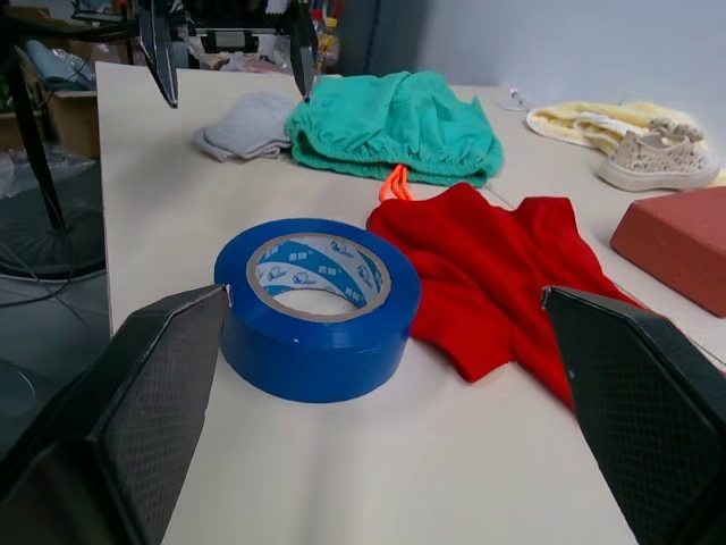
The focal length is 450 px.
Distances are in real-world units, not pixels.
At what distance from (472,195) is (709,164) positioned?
42.1cm

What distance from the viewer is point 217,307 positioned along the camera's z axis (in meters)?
0.093

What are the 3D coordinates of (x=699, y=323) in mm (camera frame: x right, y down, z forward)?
(270, 43, 353)

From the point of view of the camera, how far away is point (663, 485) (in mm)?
62

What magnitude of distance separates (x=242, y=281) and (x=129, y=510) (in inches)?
6.99

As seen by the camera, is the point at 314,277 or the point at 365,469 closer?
the point at 365,469

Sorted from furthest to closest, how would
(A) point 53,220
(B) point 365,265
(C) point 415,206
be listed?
(A) point 53,220 → (C) point 415,206 → (B) point 365,265

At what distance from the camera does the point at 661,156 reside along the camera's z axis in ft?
1.853

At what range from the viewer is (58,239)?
119.2 centimetres

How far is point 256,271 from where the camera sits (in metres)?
0.249

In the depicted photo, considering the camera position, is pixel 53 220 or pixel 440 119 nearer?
pixel 440 119

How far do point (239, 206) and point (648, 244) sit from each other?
0.369 meters

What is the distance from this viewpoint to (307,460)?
0.650ft

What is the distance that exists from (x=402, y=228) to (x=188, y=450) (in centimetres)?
30.5

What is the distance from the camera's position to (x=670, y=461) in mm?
61

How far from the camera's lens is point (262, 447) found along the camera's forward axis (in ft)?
0.654

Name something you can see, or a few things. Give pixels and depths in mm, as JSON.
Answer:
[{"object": "grey socks", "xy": [244, 124], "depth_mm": 516}]

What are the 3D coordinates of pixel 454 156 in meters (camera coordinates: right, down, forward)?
(0.110, -0.137, 0.540)
